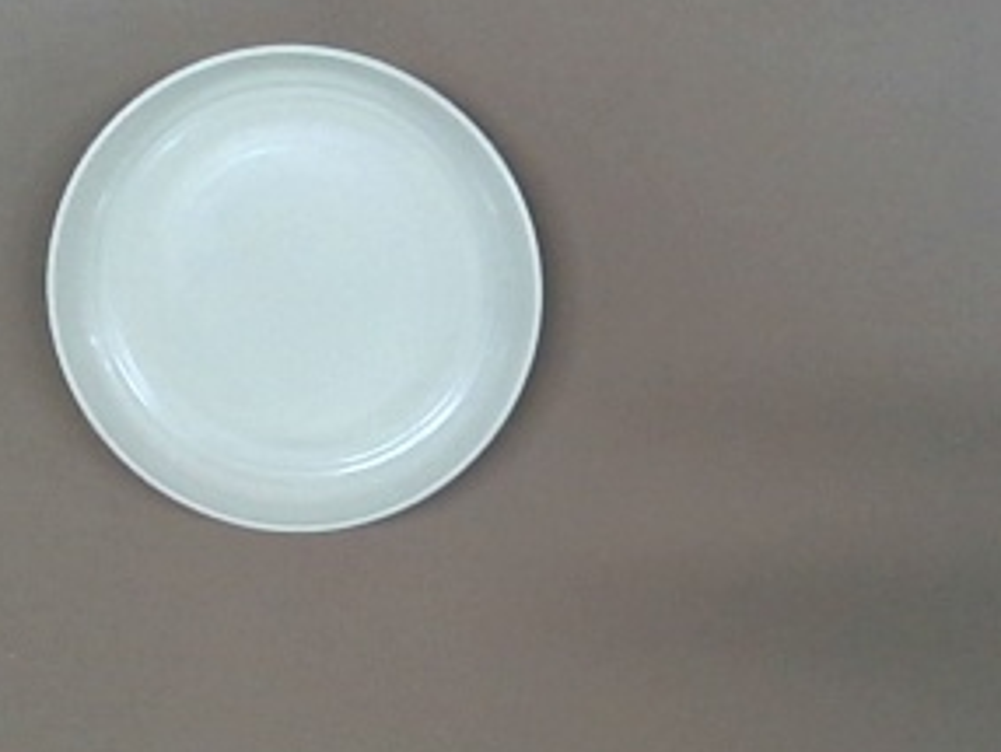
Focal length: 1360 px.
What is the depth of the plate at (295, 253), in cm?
54.9
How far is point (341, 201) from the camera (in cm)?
55.6
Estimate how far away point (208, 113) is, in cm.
54.1
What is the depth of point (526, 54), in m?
0.547
